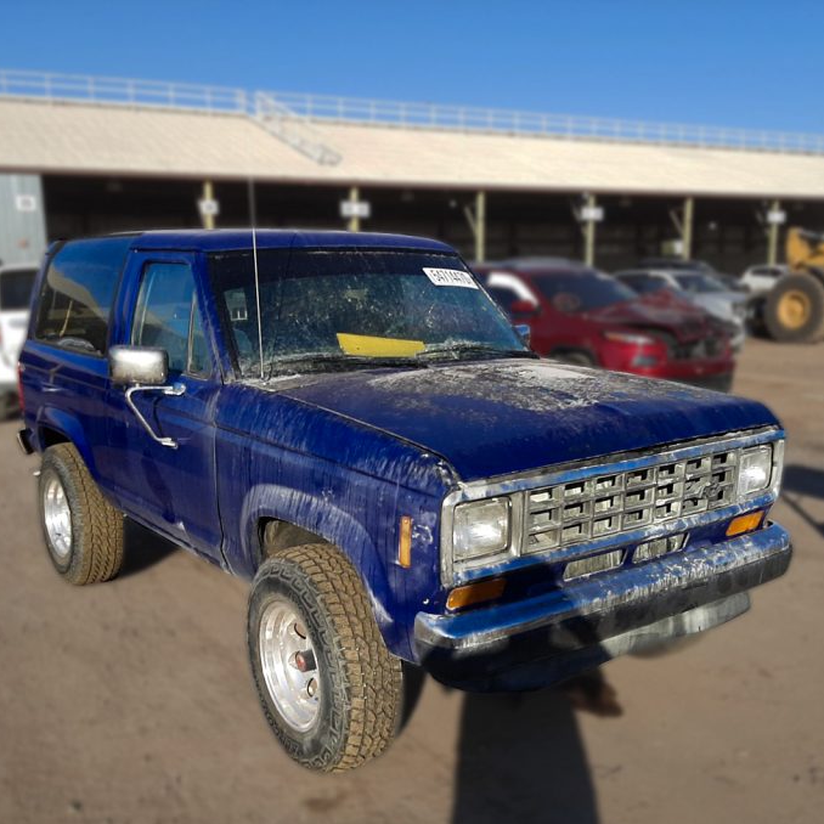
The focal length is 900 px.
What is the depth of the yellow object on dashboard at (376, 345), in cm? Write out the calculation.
Endpoints: (337, 339), (425, 348)
Actual size ≈ 33.2 cm
Size in pixels = sqrt((425 - 337)^2 + (348 - 339)^2) = 88 px
Depth = focal length * actual size / size in pixels = 900 * 33.2 / 88 = 339.5 cm
